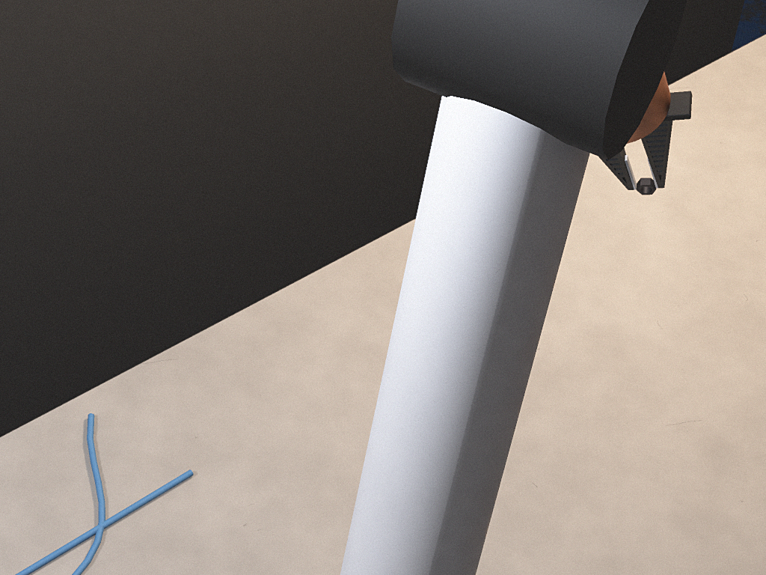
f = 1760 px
am i right that the surface at (271, 94) is further from camera than the surface at (115, 515)
True or false?

true

am i right that the surface at (236, 55) is further from camera than the nut @ (645, 186)
True or false?

true

am i right that the surface at (182, 475) is further from camera than the surface at (580, 231)
True or false?

false

Quick one: depth of the surface at (88, 431)?

144 cm

How distant is the surface at (115, 515) from the nut @ (645, 186)?

48 cm

Distance from the surface at (182, 475) to the surface at (580, 231)?

46 cm

the camera and the surface at (364, 427) more than 200 cm apart? True or false?

false

